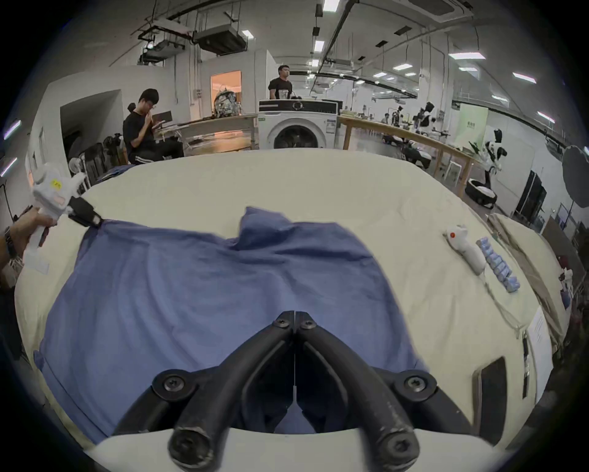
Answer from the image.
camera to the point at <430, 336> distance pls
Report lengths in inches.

5.9 in

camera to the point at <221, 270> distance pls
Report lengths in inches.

8.7 in

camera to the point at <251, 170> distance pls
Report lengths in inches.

21.0 in

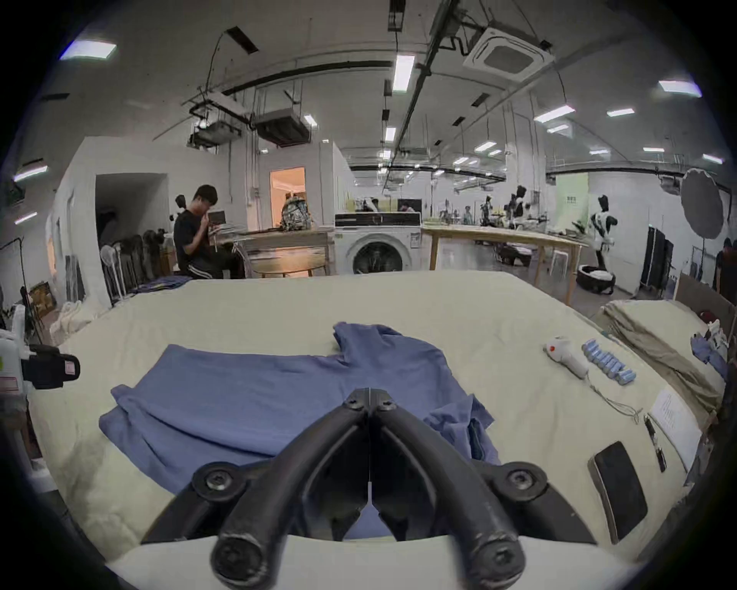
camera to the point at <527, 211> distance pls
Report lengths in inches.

124.7 in

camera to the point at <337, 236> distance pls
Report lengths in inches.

56.5 in

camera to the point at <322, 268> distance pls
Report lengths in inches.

71.0 in

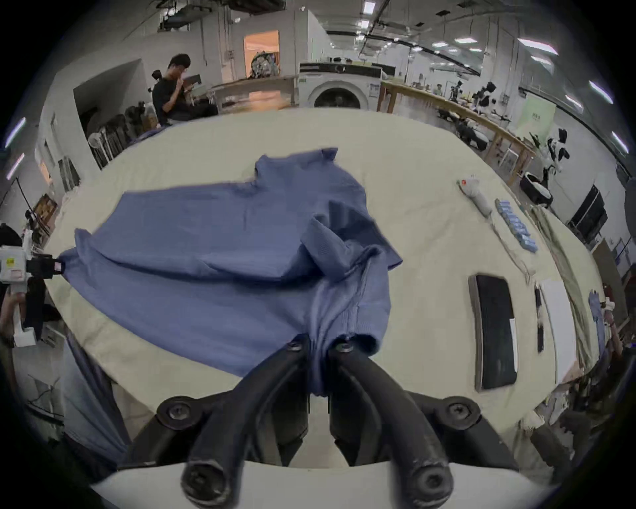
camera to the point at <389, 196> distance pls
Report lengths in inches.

12.1 in

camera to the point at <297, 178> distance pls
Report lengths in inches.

12.5 in

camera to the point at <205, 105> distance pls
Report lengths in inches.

55.3 in

